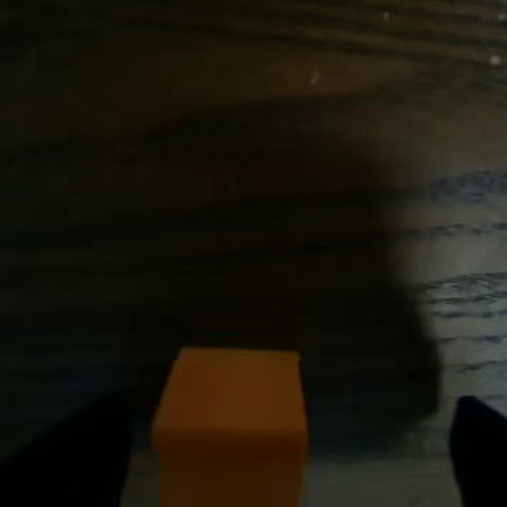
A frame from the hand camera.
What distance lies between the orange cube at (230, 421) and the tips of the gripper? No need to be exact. The gap is 3 cm.
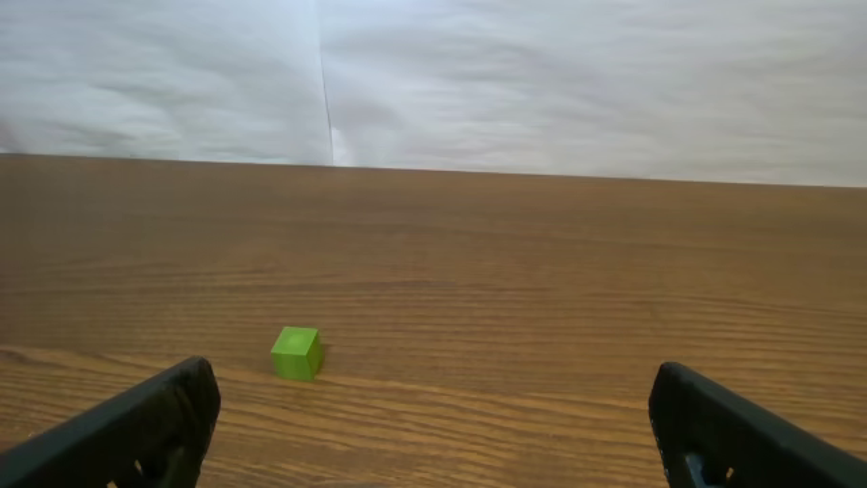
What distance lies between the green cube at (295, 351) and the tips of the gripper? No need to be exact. The gap is 23 cm.
